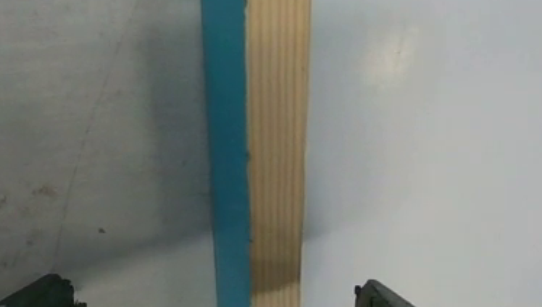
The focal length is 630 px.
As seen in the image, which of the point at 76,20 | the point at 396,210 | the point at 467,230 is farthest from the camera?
the point at 467,230

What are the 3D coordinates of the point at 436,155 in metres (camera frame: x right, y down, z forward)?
(0.050, 0.001, 0.193)

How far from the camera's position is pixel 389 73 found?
6.72 inches

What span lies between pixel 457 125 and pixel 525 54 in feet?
0.096

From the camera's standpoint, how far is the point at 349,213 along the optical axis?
0.605ft

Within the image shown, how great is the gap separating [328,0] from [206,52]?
3.3 cm

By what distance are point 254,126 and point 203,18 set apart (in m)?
0.026

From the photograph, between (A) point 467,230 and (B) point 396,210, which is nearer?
(B) point 396,210

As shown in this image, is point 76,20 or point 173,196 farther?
point 173,196

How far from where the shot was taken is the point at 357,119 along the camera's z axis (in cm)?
17.2

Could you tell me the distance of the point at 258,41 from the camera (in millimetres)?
132

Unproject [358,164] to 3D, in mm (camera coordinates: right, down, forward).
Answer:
(24, 3, 178)

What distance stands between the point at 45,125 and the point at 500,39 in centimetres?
12.9

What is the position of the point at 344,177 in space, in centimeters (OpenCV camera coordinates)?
(2.0, 0.7, 17.8)

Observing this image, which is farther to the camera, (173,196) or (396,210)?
(396,210)

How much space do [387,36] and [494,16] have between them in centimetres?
3.7

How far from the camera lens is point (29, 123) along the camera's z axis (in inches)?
5.05

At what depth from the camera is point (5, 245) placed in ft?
0.444

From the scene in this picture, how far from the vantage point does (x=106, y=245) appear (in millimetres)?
148

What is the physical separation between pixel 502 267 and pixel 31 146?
0.174 m

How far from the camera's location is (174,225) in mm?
156

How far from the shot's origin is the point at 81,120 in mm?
134

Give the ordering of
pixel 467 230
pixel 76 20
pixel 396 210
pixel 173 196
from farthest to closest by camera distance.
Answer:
pixel 467 230 > pixel 396 210 > pixel 173 196 > pixel 76 20
